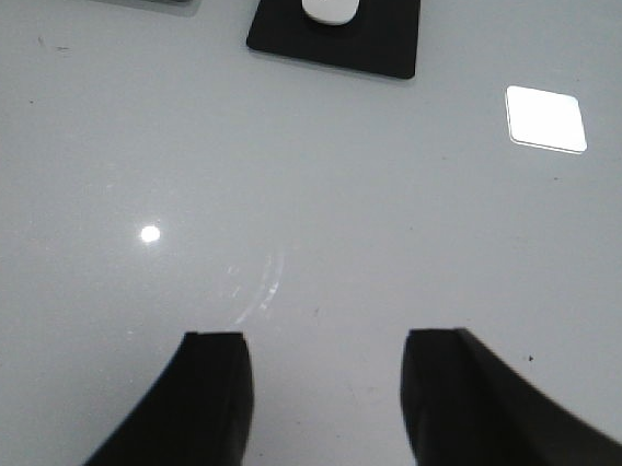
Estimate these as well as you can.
i need the depth for the point at column 373, row 144
(A) 22.6 centimeters
(B) 46.2 centimeters
(B) 46.2 centimeters
Tell me how far into the scene the point at column 419, row 53 sits, measured from the camera.
(A) 53.6 centimeters
(B) 99.1 centimeters
(C) 28.9 centimeters
(D) 15.6 centimeters
(A) 53.6 centimeters
Measure the point at column 85, row 403 to the point at column 373, row 144, straight line.
(A) 107.7 centimeters
(B) 56.1 centimeters
(C) 29.2 centimeters
(C) 29.2 centimeters
Guess how far the point at column 620, row 294 is from the lens.
(A) 93.7 centimeters
(B) 61.9 centimeters
(C) 40.9 centimeters
(C) 40.9 centimeters
Figure out the depth difference between the point at column 615, row 118 and the closer point at column 85, row 403
(A) 19.1 centimeters
(B) 13.6 centimeters
(C) 26.8 centimeters
(A) 19.1 centimeters
How much distance separates the camera from the point at column 552, row 252?
(A) 42.3 centimeters
(B) 172.8 centimeters
(C) 85.5 centimeters
(D) 20.9 centimeters
(A) 42.3 centimeters
Depth to the point at column 163, row 11, please.
(A) 33.9 centimeters
(B) 52.4 centimeters
(B) 52.4 centimeters
